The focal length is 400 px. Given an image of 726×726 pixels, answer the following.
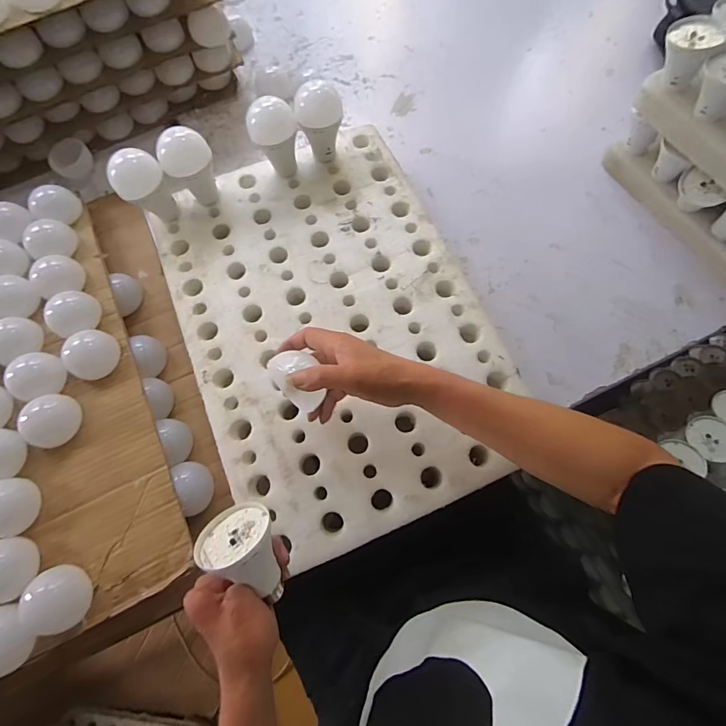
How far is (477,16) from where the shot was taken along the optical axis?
845mm

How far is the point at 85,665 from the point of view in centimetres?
112.0

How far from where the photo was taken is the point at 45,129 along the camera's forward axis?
0.69 m

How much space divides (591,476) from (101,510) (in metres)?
0.54

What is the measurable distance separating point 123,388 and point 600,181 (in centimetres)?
79.7

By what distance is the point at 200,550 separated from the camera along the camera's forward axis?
1.128 ft

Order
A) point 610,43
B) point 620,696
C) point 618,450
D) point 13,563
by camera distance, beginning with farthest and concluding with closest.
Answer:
point 610,43
point 13,563
point 618,450
point 620,696

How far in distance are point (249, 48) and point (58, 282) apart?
0.60m

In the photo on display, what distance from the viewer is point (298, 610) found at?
0.54 meters

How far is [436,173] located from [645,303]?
1.278 feet

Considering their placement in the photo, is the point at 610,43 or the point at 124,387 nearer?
the point at 124,387

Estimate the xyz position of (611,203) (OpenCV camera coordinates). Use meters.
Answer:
(0.404, -0.260, 0.654)

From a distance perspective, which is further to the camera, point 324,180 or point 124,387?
point 324,180

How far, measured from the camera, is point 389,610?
0.51m

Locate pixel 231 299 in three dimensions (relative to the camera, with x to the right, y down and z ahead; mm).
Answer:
(-176, -85, 539)

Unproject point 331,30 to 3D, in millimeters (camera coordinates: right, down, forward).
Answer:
(-63, -670, 812)

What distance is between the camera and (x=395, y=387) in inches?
14.85

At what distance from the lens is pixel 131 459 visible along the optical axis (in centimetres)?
50.5

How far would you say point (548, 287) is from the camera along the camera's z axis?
0.61 meters

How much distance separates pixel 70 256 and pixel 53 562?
0.41 m

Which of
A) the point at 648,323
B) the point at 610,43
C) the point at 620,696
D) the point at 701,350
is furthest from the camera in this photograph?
the point at 701,350

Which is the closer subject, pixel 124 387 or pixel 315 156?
pixel 124 387

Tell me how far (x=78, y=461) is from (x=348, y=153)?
1.861 feet
